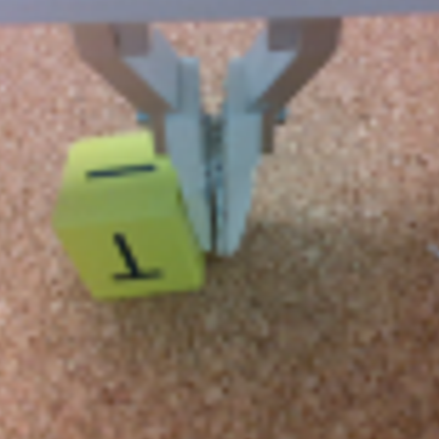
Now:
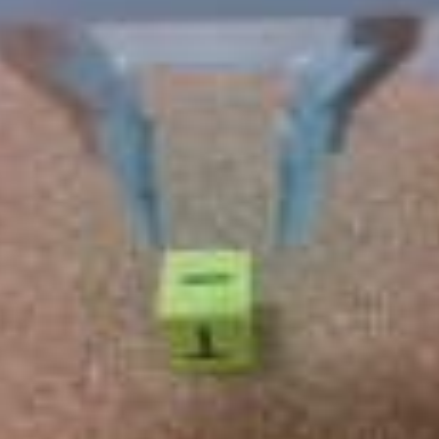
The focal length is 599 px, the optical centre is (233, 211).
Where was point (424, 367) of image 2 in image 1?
[437, 267]
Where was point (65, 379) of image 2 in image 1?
out of view
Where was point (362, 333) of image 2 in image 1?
[351, 232]
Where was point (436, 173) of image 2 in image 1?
out of view
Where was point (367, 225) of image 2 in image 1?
[361, 96]
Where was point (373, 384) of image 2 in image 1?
[366, 297]
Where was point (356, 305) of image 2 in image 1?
[345, 196]
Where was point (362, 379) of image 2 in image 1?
[350, 291]
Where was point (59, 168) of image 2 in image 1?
out of view
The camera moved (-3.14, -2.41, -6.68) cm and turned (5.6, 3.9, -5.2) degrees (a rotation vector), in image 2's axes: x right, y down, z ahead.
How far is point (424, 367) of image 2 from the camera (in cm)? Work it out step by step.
In image 1: (437, 267)
Lens distortion: small
Without the rotation = (437, 267) rotated by (-5.6, -3.9, 5.2) degrees = (387, 341)
Disparity in x = 387 − 424 = -37 px
Pixels from centre = 387 − 233 = 154 px
Depth = (focal length × move right − pixels from centre × move ahead) ÷ disparity = (599 × (-3.14) − 154 × (-6.68)) ÷ (-37) = (-1880.86 − (-1028.72)) ÷ (-37) = -852.14 ÷ (-37) = 23.0 cm
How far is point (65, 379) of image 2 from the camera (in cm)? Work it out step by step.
In image 1: out of view, so can't triangulate
Depth by eye ≈ 24.3 cm
